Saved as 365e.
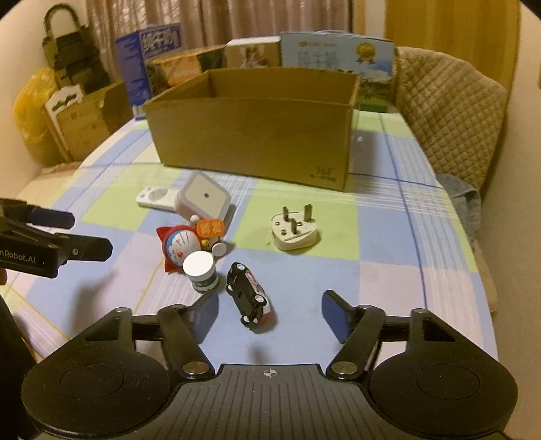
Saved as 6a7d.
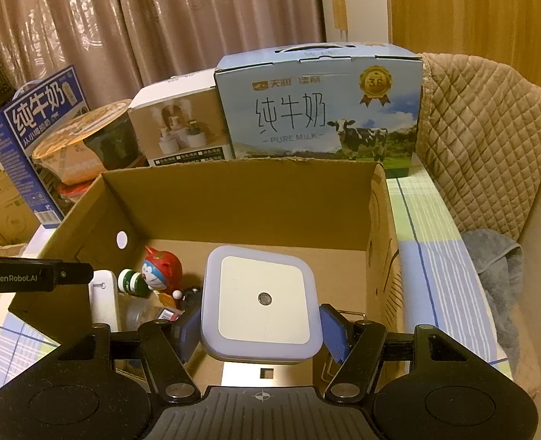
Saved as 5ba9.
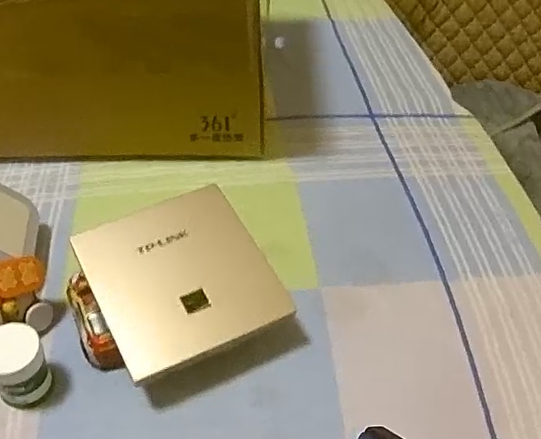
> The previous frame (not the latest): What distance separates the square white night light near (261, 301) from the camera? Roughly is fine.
0.12 m
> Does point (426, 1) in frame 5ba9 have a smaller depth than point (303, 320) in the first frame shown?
Nope
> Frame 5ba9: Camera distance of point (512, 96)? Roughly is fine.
0.85 m
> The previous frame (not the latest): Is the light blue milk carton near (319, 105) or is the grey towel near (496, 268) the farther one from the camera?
The grey towel
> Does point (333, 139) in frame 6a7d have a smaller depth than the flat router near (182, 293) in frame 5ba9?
Nope
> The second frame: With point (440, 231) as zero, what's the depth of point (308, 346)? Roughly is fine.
-0.22 m
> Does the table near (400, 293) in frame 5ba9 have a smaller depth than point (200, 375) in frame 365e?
Nope
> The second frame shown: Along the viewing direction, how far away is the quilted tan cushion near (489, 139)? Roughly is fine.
0.43 m
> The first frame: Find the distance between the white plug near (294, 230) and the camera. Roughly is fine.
0.27 m
